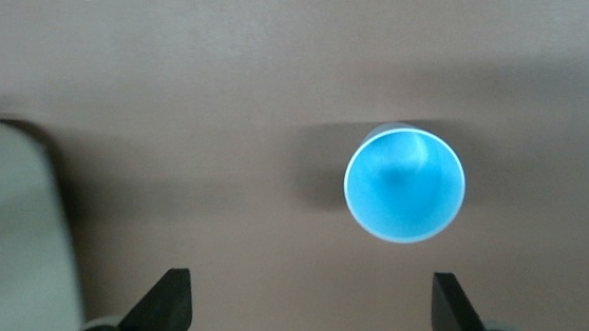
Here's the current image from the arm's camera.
Looking through the camera, the cup at (403, 179) is about 0.347 m away.
To center the cup at (403, 179) on the tool axis, the gripper moves 0.066 m right and 0.012 m up.
